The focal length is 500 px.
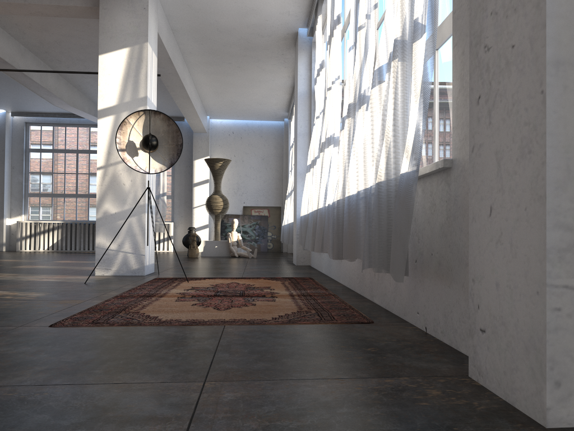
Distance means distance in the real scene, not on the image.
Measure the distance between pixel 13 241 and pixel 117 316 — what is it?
1353 cm

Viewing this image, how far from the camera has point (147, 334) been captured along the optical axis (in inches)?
98.8

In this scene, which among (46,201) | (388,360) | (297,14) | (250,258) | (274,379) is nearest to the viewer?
(274,379)

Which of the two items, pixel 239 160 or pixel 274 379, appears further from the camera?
pixel 239 160

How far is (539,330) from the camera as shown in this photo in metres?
1.35

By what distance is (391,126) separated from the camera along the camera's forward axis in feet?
8.86

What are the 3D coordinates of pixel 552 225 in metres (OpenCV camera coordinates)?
(0.65, 0.00, 1.32)

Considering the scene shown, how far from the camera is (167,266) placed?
25.9 ft

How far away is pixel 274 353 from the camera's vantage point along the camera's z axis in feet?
6.94

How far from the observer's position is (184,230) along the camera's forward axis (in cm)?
1488

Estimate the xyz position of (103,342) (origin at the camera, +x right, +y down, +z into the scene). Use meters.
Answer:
(-0.95, 0.54, 2.32)

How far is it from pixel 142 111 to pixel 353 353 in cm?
442

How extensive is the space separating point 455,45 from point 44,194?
48.5 ft

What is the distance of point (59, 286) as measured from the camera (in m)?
4.75

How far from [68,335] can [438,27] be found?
255 centimetres

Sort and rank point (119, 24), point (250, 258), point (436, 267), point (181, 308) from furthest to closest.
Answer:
point (250, 258) → point (119, 24) → point (181, 308) → point (436, 267)

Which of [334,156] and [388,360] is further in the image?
[334,156]

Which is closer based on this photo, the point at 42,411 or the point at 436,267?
the point at 42,411

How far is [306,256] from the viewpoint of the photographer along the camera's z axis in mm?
8382

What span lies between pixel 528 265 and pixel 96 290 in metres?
3.97

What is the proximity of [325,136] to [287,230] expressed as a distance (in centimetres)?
542

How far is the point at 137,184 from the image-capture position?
6.10m

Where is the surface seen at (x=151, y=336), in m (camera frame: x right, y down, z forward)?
(-0.78, 0.54, 2.46)
